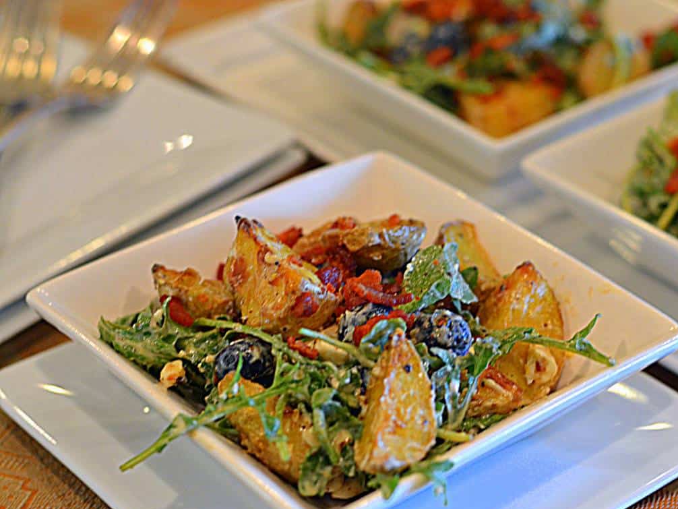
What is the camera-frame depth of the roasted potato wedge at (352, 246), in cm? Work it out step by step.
Edge pixels: (295, 244), (422, 243)
Actual span parallel to the image plane ≈ 3.5 cm
Apparent span = √((422 − 295)² + (244 − 243)²) = 127 px
Focal length ≈ 2340 px
Distance from the camera = focal length × actual span / apparent span = 2340 × 3.5 / 127 = 64.5 cm
